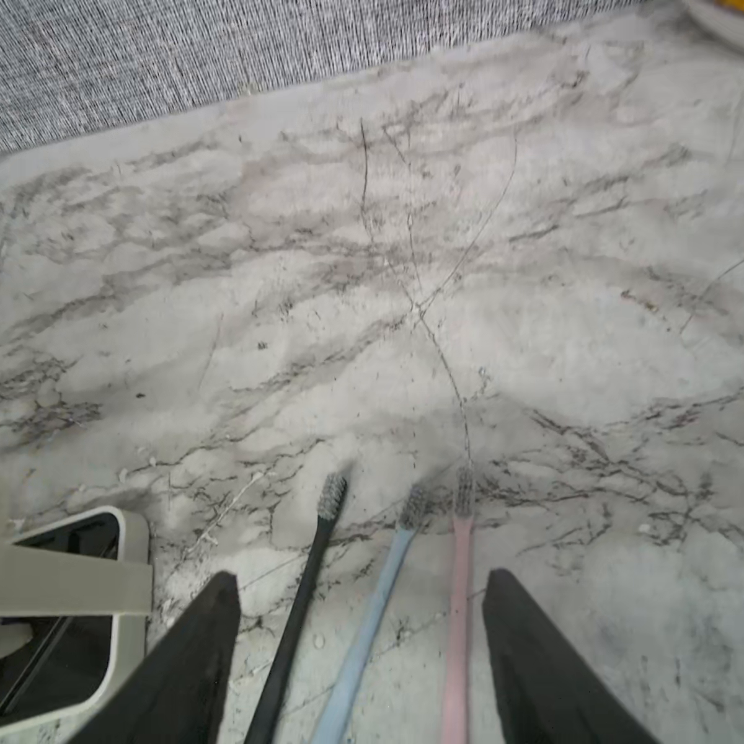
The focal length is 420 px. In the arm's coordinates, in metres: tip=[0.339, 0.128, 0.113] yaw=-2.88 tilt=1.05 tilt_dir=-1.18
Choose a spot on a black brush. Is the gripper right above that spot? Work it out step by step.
Black brush: at (296, 619)
Going straight down, the gripper lands at: (416, 623)
Offset right in the picture ≈ -0.054 m
Offset up in the picture ≈ 0.001 m
Picture right, in the arm's axes = (cos(yaw), sin(yaw)) = (cos(-2.88), sin(-2.88)) = (-0.966, -0.259)
Picture up, in the arm's axes = (-sin(yaw), cos(yaw)) = (0.259, -0.966)
Move = offset right * picture right + offset up * picture up = -0.054 * (-0.966, -0.259) + 0.001 * (0.259, -0.966) = (0.052, 0.013) m
Target = tip + move = (0.339, 0.128) + (0.052, 0.013) = (0.391, 0.141) m
Distance to move = sqrt(0.052^2 + 0.013^2) = 0.054 m
Lined up (within 0.02 m)? 0.054 >= 0.02, so no
